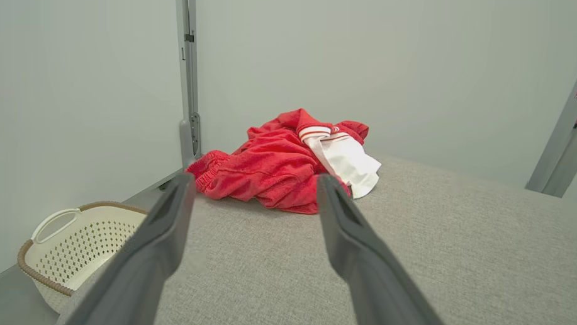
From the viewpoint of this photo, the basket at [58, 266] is 63cm away.
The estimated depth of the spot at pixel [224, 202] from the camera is 39cm.
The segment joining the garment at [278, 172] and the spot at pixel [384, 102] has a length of 56cm.
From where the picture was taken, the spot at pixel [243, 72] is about 95cm away.
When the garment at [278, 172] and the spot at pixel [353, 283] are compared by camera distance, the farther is the garment at [278, 172].
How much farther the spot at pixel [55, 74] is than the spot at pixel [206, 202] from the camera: 18cm.
